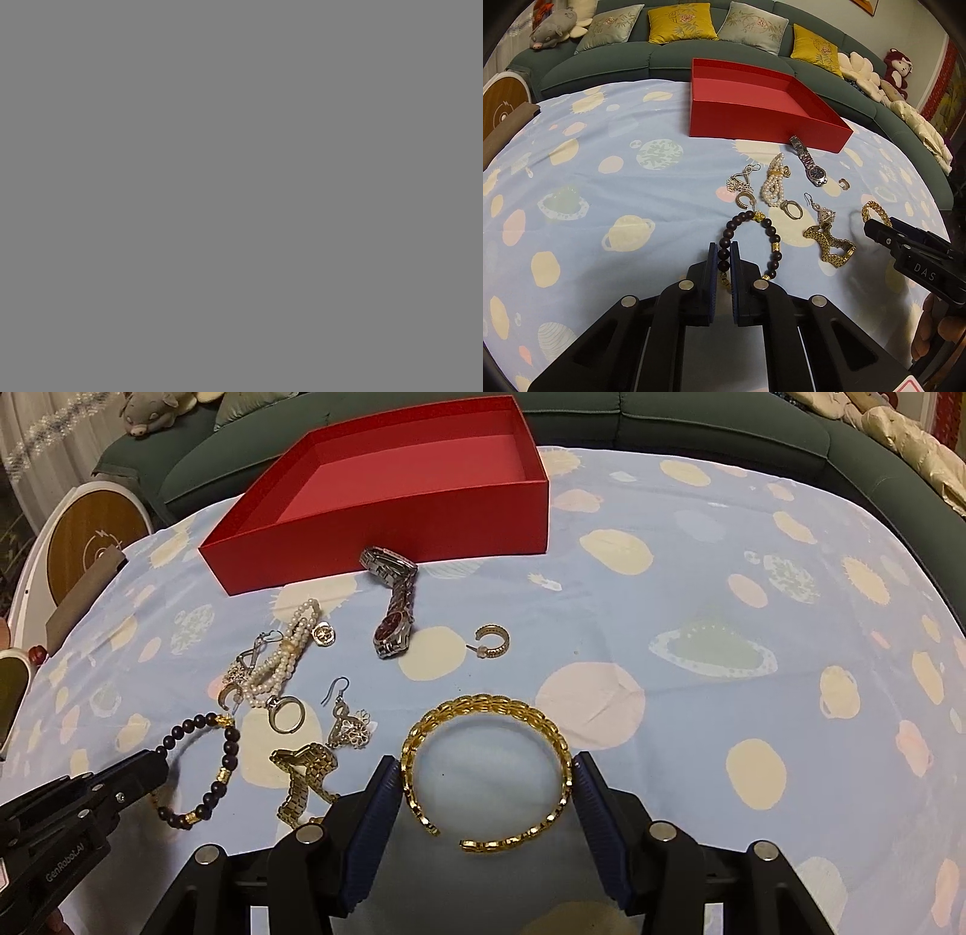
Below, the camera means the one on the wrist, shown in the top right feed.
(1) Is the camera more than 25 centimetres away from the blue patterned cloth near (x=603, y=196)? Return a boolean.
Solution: False
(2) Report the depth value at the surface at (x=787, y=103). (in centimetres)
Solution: 33.6 centimetres, roughly.
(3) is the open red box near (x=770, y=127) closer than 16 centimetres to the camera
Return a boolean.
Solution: False
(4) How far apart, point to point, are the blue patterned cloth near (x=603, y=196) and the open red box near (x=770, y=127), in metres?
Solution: ~0.198 metres
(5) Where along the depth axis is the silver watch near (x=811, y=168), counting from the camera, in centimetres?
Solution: It's roughly 21.3 centimetres from the lens.
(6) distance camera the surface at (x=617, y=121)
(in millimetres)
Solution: Approximately 211 millimetres.
